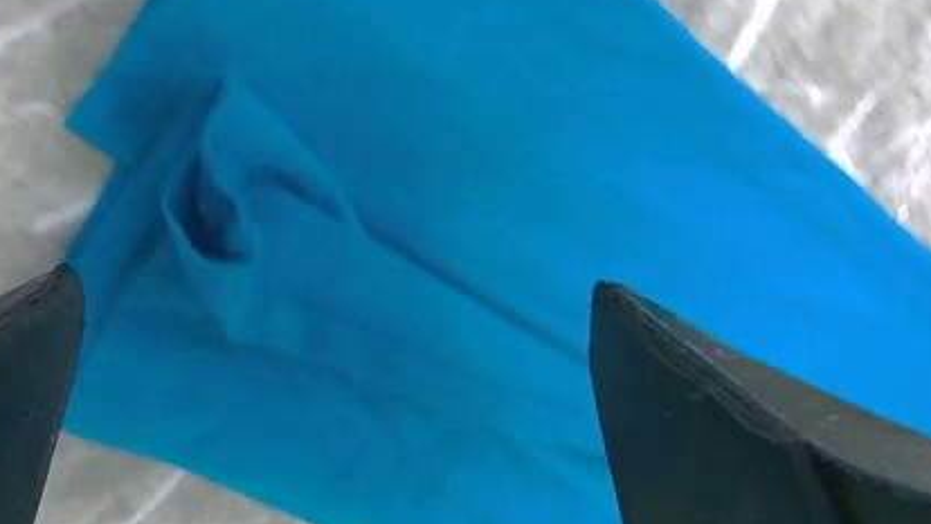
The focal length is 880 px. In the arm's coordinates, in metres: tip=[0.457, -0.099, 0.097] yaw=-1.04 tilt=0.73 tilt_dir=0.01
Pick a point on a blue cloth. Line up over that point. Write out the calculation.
Blue cloth: pixel (399, 118)
Where the gripper would land: (226, 196)
Gap right in the image ≈ 0.049 m
Gap up in the image ≈ 0.014 m
Image right, in the arm's axes = (cos(yaw), sin(yaw)) = (cos(-1.04), sin(-1.04)) = (0.506, -0.862)
Image up, in the arm's axes = (-sin(yaw), cos(yaw)) = (0.862, 0.506)
Move = gap right × image right + gap up × image up = 0.049 × (0.506, -0.862) + 0.014 × (0.862, 0.506) = (0.037, -0.035) m
Target = tip + move = (0.457, -0.099) + (0.037, -0.035) = (0.494, -0.134) m
Length of the move = √(0.037² + (-0.035)²) = 0.051 m
Already lined up (within 0.02 m)? 0.051 ≥ 0.02, so no
